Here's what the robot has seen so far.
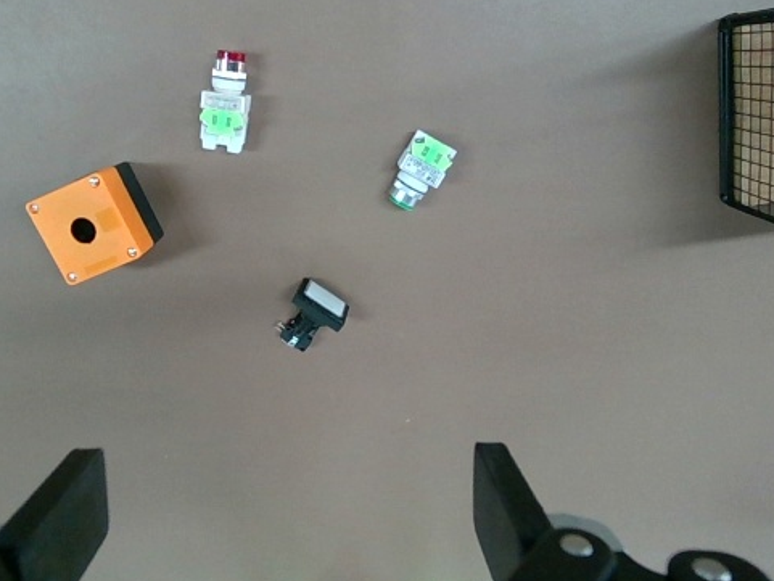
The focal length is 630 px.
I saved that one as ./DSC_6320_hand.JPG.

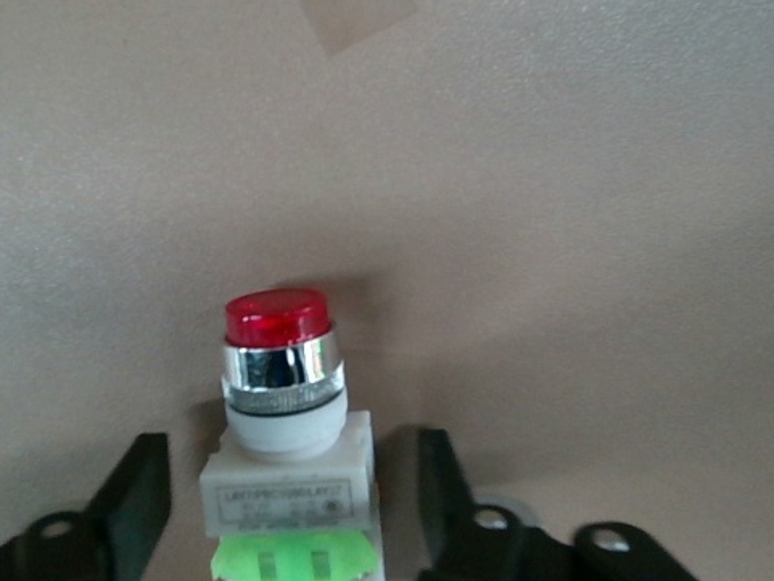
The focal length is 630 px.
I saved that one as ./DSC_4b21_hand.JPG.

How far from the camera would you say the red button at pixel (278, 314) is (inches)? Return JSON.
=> {"estimate_in": 5.3}
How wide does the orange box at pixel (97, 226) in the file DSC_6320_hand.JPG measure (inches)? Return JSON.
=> {"estimate_in": 3.4}
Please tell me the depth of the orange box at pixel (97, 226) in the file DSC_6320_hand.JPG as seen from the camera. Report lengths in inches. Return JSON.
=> {"estimate_in": 19.9}
